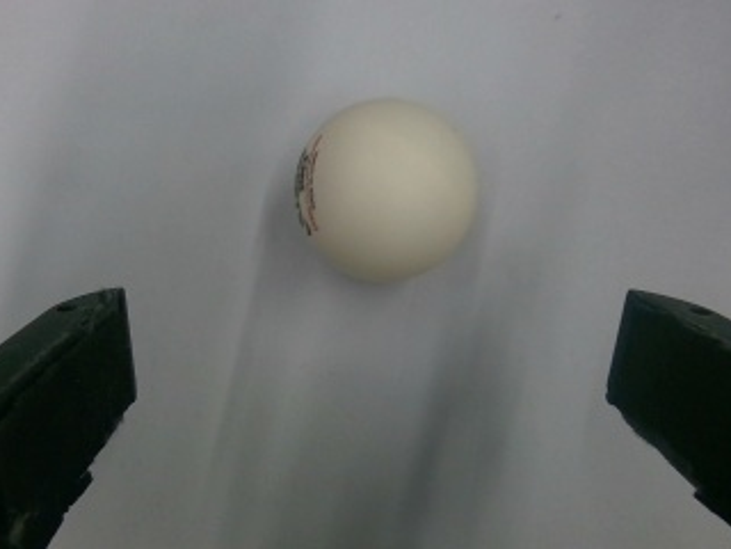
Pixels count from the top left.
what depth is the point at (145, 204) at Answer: Close to 13.6 cm.
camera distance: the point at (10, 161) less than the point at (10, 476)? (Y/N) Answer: N
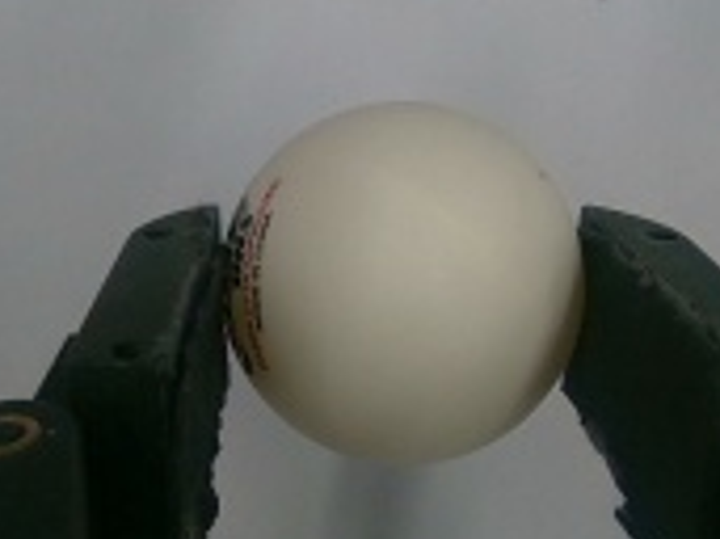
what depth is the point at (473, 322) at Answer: Close to 7.8 cm.
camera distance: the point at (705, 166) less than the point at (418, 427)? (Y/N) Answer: N
